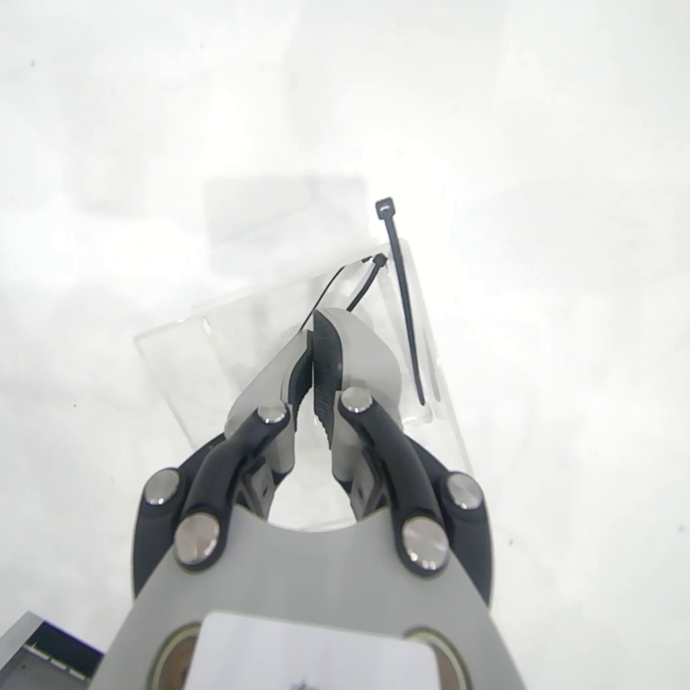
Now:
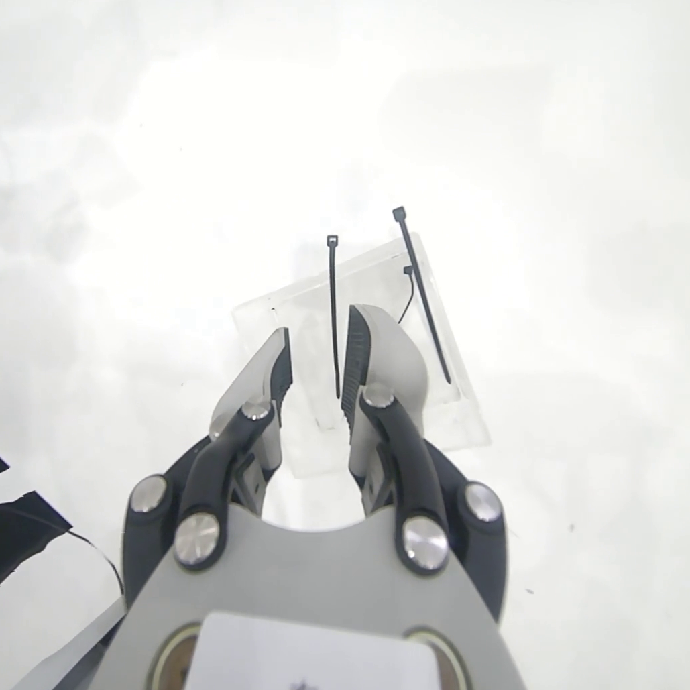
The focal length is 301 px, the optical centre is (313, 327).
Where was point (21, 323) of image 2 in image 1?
out of view
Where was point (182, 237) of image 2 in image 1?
[46, 204]
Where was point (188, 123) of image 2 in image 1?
[38, 16]
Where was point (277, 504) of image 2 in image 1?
hidden
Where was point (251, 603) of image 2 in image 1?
on the gripper
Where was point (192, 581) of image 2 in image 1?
on the gripper
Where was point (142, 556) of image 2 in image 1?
on the gripper
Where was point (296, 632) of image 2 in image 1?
on the gripper
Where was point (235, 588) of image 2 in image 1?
on the gripper
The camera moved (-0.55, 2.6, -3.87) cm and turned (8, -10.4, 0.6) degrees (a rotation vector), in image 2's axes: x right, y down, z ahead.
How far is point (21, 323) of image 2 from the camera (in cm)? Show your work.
In image 1: out of view, so can't triangulate
Depth by eye ≈ 24.5 cm
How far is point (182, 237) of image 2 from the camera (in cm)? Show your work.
In image 1: (46, 204)
Lens distortion: small
Without the rotation = (46, 204) rotated by (-8, 10.4, -0.6) degrees = (138, 265)
Disparity in x = 138 − 182 = -44 px
Pixels from centre = 138 − 313 = -175 px
Depth = (focal length × move right − pixels from centre × move ahead) ÷ disparity = (301 × (-0.55) − (-175) × (-3.87)) ÷ (-44) = (-165.55 − 677.25) ÷ (-44) = -842.8 ÷ (-44) = 19.2 cm
